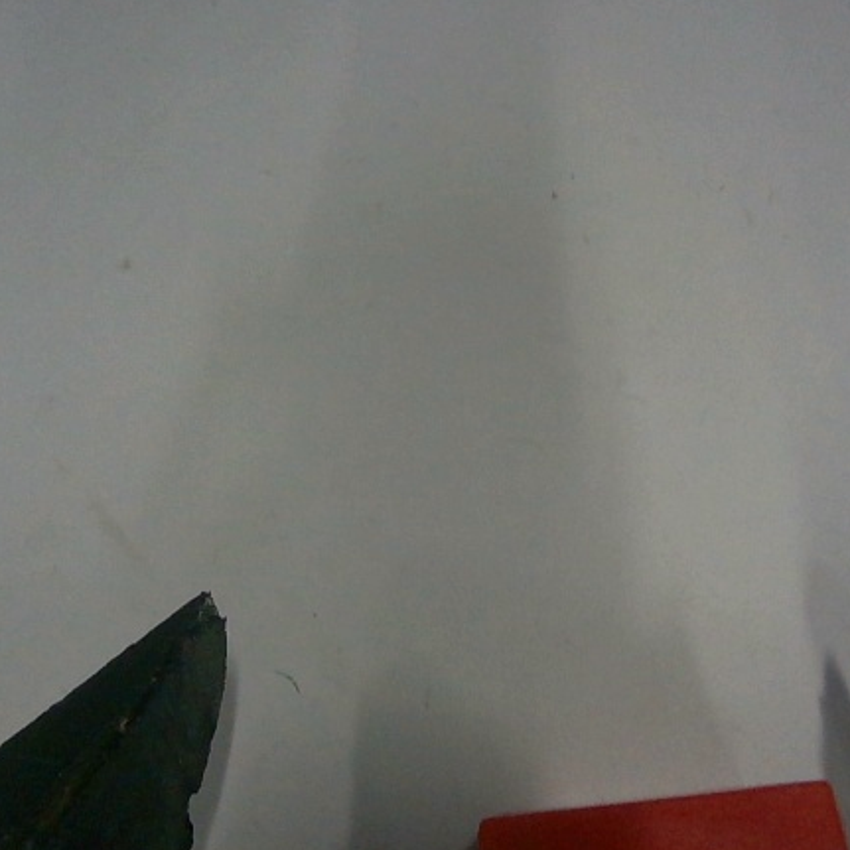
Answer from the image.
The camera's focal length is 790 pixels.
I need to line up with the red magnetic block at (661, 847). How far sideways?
right: 1.0 centimetres
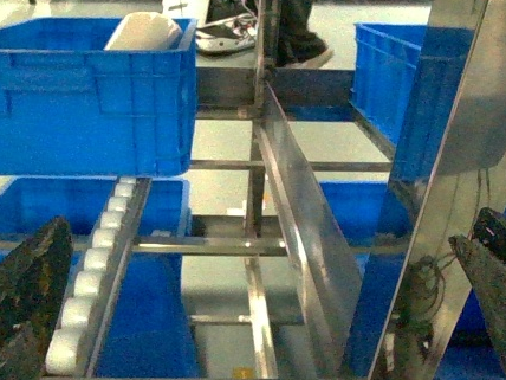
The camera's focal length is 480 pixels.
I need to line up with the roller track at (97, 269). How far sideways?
left: 13.2 centimetres
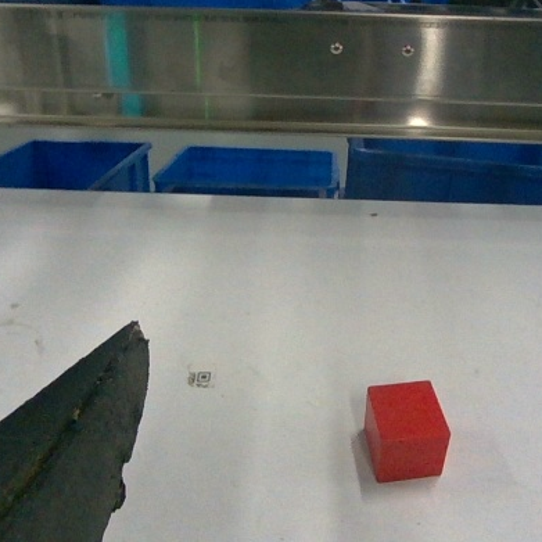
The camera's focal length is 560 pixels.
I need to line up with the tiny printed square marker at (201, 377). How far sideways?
left: 9.0 centimetres
